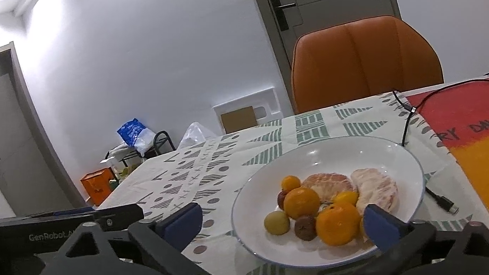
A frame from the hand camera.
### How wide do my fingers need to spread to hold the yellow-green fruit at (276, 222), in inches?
Approx. 1.1 inches

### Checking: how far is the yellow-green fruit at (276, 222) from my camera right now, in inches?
Approx. 10.5 inches

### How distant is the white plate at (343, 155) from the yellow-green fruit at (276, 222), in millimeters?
Approx. 128 millimeters

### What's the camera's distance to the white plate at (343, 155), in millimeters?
Approx. 335 millimeters

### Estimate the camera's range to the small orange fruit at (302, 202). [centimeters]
Approx. 26.7 centimeters

